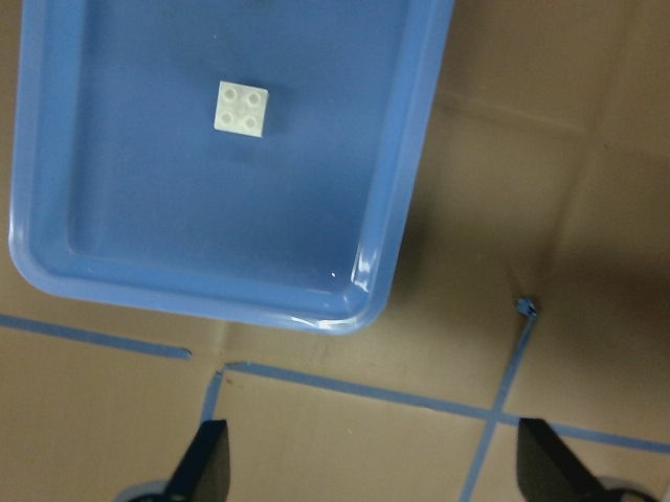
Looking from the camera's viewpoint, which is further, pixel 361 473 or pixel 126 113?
pixel 361 473

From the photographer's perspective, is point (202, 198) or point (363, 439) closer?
point (202, 198)

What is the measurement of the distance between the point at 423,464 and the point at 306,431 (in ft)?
0.39

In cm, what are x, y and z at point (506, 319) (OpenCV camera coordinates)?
(15.0, 6.3, 43.8)

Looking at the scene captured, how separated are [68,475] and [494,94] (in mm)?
497

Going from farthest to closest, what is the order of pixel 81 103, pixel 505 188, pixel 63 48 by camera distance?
pixel 505 188 > pixel 81 103 > pixel 63 48

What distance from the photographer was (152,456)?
43.7cm

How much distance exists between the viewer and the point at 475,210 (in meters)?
0.41

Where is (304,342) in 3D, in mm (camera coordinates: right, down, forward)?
(-31, 81, 425)

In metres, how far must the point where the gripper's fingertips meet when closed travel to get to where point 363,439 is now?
0.32

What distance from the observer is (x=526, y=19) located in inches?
15.03

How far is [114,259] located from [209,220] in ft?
0.27

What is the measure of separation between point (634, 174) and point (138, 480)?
0.52 metres

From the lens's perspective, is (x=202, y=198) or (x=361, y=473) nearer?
(x=202, y=198)

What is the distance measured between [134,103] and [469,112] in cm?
26.3

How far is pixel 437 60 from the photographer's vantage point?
340 mm

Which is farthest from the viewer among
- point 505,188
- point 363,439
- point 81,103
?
point 363,439

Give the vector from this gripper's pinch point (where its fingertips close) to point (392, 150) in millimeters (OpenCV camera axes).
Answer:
(27, -133, 201)

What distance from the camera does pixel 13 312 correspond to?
1.302ft

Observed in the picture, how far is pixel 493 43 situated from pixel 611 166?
0.15 meters

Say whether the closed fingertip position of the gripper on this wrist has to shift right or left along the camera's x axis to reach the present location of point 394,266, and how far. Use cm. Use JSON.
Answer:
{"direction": "right", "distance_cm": 2.9}

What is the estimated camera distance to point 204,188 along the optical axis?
1.268ft

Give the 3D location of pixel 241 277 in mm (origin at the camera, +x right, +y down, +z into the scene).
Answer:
(-81, 23, 397)

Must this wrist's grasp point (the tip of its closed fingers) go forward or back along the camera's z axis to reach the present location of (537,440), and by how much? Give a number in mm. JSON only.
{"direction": "back", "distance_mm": 30}

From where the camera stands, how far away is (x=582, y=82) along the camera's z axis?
15.62 inches

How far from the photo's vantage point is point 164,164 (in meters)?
0.38

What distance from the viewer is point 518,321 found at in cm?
43.9
